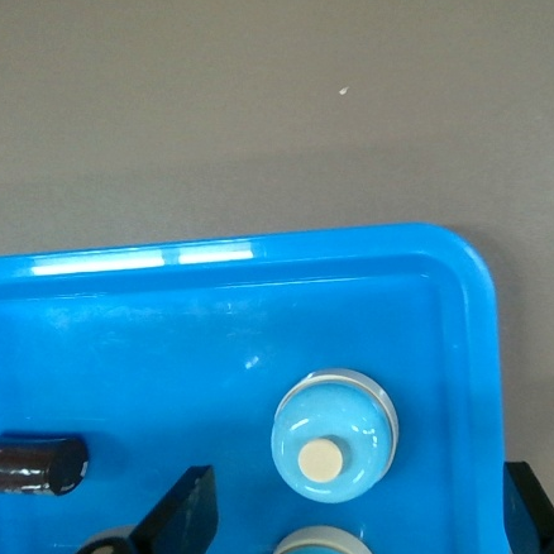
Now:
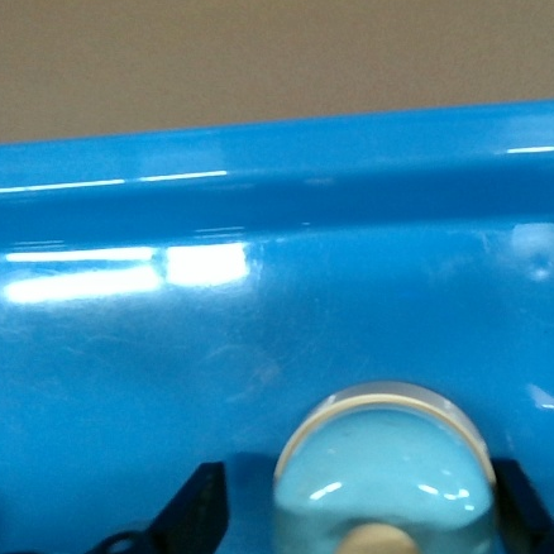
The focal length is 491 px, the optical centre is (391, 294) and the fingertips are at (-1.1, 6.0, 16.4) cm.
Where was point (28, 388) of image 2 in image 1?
[129, 373]
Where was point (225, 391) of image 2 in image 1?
[246, 371]
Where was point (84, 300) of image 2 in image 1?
[159, 323]
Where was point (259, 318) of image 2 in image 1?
[262, 332]
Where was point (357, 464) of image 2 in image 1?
[315, 411]
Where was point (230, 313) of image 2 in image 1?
[245, 329]
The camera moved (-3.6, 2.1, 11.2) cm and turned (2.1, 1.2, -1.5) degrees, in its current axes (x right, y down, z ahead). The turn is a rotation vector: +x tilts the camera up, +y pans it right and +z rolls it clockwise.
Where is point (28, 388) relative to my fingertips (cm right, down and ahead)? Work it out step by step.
Match in image 1: (129, 373)
Lens distortion: small
With the camera's turn undone = (129, 373) rotated by (-2.1, -1.2, 1.5) degrees = (112, 385)
Disparity in x = 112 - 28 = 84 px
Pixels from centre = 112 - 391 = -279 px
Depth = (focal length * move right - pixels from centre * move ahead) / disparity = (491 * (-3.6) - (-279) * 11.2) / 84 = (-1767.6 - (-3124.8)) / 84 = 1357.2 / 84 = 16.2 cm
Right of the camera ~ -12.1 cm
Down from the camera ~ 3.2 cm
Offset = (right, down, depth) - fingertips = (-12.1, 3.2, 16.2) - (-1.1, 6.0, 16.4) = (-11.0, -2.8, -0.2) cm
Between the fingers? no
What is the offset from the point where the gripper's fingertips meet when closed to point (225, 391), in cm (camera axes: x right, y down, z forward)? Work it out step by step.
Match in image 1: (246, 371)
Lens distortion: small
With the camera's turn undone = (246, 371) rotated by (-2.1, -1.2, 1.5) degrees = (232, 386)
Disparity in x = 232 - 225 = 7 px, too small to triangulate
Estimated depth ~ 15.2 cm
Right of the camera = (x - centre x) * depth / focal length = (225 - 391) * 15.2 / 491 = -5.1 cm
Down from the camera = (y - centre y) * depth / focal length = (391 - 294) * 15.2 / 491 = 3.0 cm
Offset = (right, down, depth) - fingertips = (-5.1, 3.0, 15.2) - (-1.1, 6.0, 16.4) = (-4.0, -3.0, -1.2) cm
Between the fingers? no
